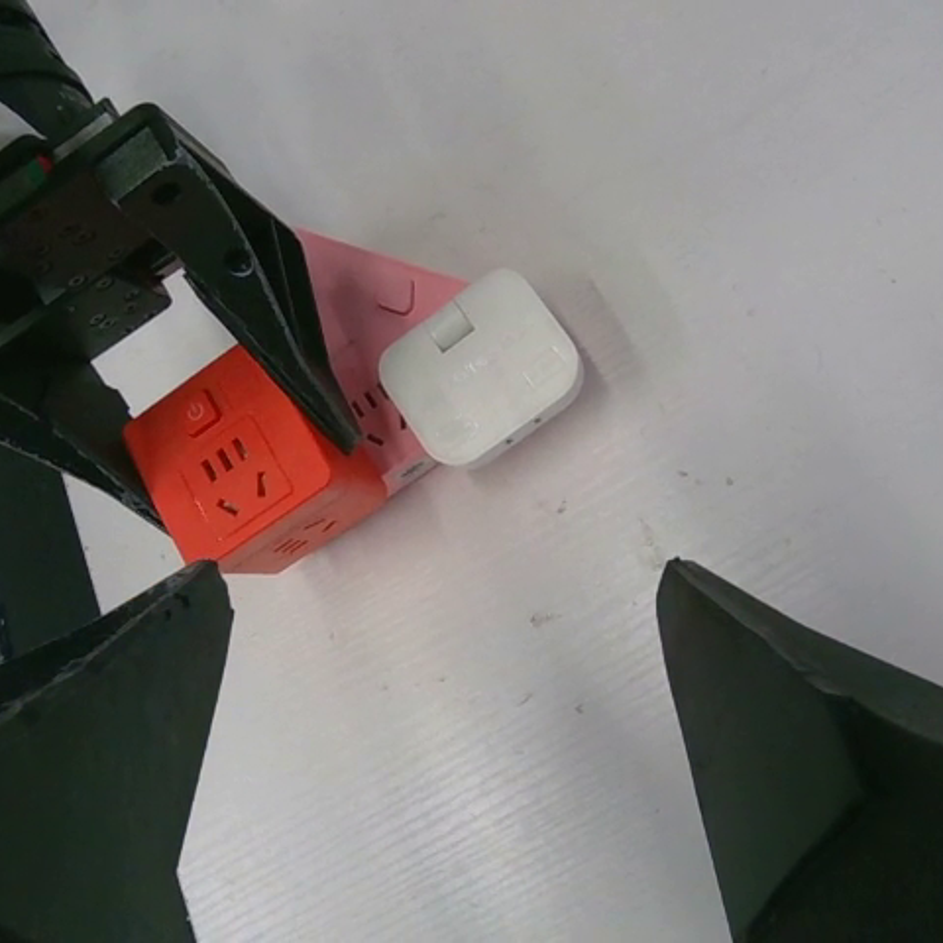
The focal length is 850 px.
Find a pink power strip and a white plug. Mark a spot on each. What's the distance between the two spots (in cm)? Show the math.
Pink power strip: at (380, 295), depth ≈ 34.1 cm
White plug: at (484, 372), depth ≈ 30.8 cm
Gap across the image ≈ 5.4 cm
Depth gap = 34.1 - 30.8 = 3.3 cm
Straight-line distance = sqrt(gap across the image^2 + depth gap^2) = sqrt(5.4^2 + 3.3^2) = 6.3 cm
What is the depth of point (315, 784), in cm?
33.6
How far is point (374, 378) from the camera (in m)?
0.33
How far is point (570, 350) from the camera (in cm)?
29.9
